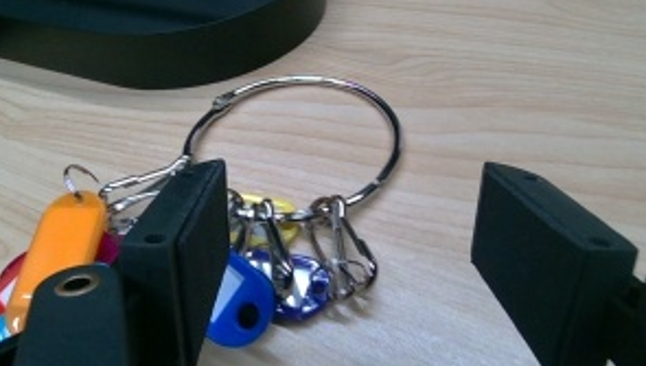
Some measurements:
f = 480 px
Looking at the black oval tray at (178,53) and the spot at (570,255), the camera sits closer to the spot at (570,255).
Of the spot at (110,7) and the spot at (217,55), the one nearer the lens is the spot at (217,55).
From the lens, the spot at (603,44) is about 23 centimetres away.
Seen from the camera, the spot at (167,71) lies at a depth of 22 centimetres.
